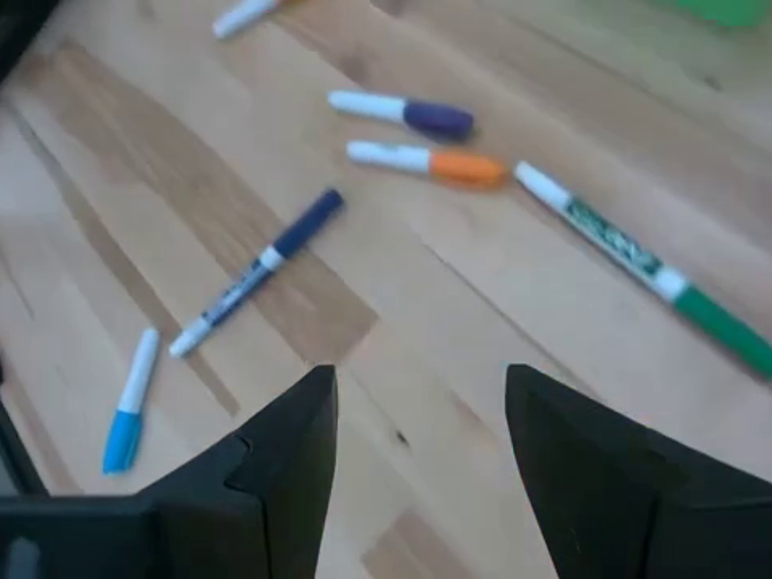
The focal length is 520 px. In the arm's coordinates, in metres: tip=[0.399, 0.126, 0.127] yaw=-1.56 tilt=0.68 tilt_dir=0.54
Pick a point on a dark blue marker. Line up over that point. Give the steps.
Dark blue marker: pixel (258, 275)
Where the gripper would land: (513, 393)
Offset right in the image ~ -0.135 m
Offset up in the image ~ 0.066 m
Image right, in the arm's axes = (cos(yaw), sin(yaw)) = (cos(-1.56), sin(-1.56)) = (0.011, -1.000)
Image up, in the arm's axes = (-sin(yaw), cos(yaw)) = (1.000, 0.011)
Move = offset right * image right + offset up * image up = -0.135 * (0.011, -1.000) + 0.066 * (1.000, 0.011) = (0.065, 0.136) m
Target = tip + move = (0.399, 0.126) + (0.065, 0.136) = (0.464, 0.262) m
Length of the move = sqrt(0.065**2 + 0.136**2) = 0.151 m
Lined up already (within 0.02 m)? 0.151 >= 0.02, so no
